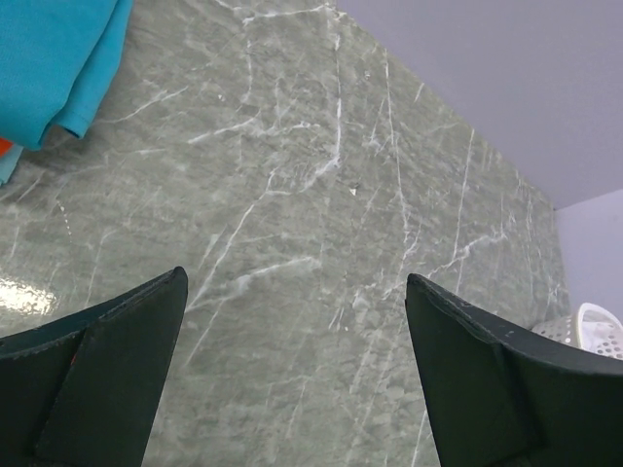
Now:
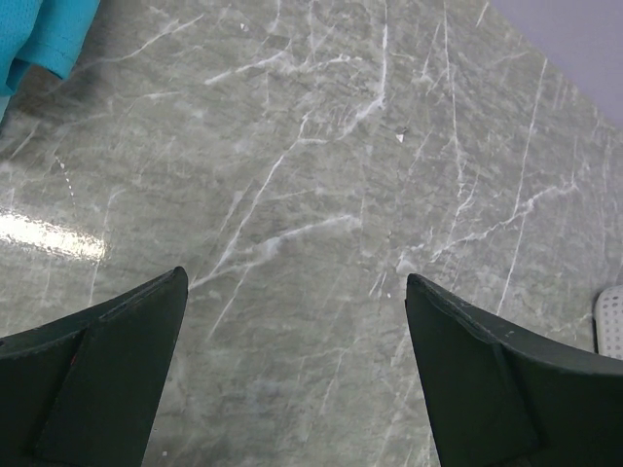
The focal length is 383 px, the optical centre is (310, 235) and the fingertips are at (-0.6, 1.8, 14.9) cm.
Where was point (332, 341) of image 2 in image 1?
[296, 369]
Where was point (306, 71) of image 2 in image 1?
[273, 134]
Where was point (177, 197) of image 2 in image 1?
[161, 238]
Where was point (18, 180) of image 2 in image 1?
[22, 220]
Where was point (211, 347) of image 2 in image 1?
[188, 373]
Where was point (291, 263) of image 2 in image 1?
[260, 298]
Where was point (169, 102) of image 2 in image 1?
[157, 157]
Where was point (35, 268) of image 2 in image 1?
[32, 298]
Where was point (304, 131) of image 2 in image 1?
[271, 184]
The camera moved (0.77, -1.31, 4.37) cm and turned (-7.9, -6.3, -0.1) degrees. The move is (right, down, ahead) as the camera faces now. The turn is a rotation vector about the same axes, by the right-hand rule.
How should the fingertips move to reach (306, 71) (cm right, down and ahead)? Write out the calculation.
In image 1: (273, 134)
Lens distortion: small
With the camera's turn undone = (273, 134) rotated by (7.9, 6.3, 0.1) degrees = (315, 76)
Disparity in x = 315 − 306 = 9 px, too small to triangulate
Depth by eye ≈ 33.3 cm
Right of the camera = (x − centre x) × depth / focal length = (306 − 310) × 33.3 / 383 = -0.3 cm
Down from the camera = (y − centre y) × depth / focal length = (71 − 235) × 33.3 / 383 = -14.3 cm
From the fingertips = (right, down, depth) − fingertips = (-0.3, -14.3, 33.3) − (-0.6, 1.8, 14.9) = (0.3, -16.1, 18.4) cm
Would the fingertips close on that exact spot? no
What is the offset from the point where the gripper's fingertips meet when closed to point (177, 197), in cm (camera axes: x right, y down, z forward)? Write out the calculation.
In image 1: (161, 238)
Lens distortion: small
With the camera's turn undone = (161, 238) rotated by (7.9, 6.3, 0.1) degrees = (207, 185)
Disparity in x = 207 − 177 = 30 px
Pixels from centre = 207 − 310 = -103 px
Depth = (focal length × move right − pixels from centre × move ahead) / disparity = (383 × 0.77 − (-103) × 4.37) / 30 = (294.91 − (-450.11)) / 30 = 745.02 / 30 = 24.8 cm
Right of the camera = (x − centre x) × depth / focal length = (177 − 310) × 24.8 / 383 = -8.6 cm
Down from the camera = (y − centre y) × depth / focal length = (197 − 235) × 24.8 / 383 = -2.5 cm
From the fingertips = (right, down, depth) − fingertips = (-8.6, -2.5, 24.8) − (-0.6, 1.8, 14.9) = (-8.0, -4.3, 9.9) cm
Would the fingertips close on that exact spot? no
